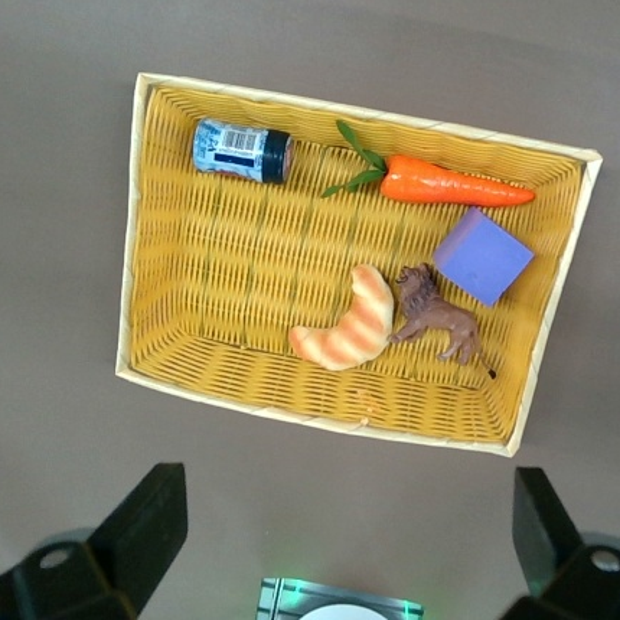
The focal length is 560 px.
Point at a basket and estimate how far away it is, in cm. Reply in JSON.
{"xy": [234, 260], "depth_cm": 55.4}
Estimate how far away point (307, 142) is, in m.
0.520
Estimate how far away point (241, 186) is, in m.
0.534
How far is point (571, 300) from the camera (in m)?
0.558
